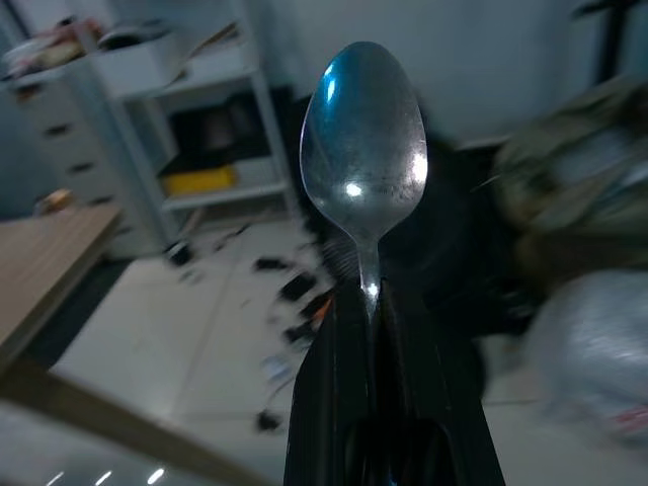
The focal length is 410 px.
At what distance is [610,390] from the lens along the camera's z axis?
665 mm

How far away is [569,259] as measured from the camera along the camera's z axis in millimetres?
847

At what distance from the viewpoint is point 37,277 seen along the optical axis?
0.339m

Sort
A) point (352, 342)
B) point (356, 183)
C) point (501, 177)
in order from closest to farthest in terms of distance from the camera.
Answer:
1. point (352, 342)
2. point (356, 183)
3. point (501, 177)

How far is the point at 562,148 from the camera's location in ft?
2.849

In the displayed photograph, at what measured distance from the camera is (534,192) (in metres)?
0.834

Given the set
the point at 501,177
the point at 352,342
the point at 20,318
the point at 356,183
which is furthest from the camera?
the point at 501,177

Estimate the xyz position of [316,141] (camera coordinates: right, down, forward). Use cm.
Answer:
(-0.3, -3.0, 12.8)

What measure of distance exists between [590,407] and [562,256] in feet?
0.979

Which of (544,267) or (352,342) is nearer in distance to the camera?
(352,342)

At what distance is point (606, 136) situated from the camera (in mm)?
877

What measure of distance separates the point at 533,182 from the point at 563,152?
0.107 meters

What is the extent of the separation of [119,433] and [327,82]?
20.55 inches

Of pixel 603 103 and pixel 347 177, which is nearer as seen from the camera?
pixel 347 177

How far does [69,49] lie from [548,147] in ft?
4.734

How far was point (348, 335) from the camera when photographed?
0.257 feet

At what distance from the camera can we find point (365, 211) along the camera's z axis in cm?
12.1

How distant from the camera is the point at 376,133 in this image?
0.405 ft

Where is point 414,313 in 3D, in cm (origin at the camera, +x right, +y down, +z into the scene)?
(1.8, 1.5, 8.2)

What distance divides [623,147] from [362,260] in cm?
98.7

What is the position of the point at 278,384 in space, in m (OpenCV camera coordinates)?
(-0.115, 0.364, 1.032)

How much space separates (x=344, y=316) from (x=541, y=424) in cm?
91.2

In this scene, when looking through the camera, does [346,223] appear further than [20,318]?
No
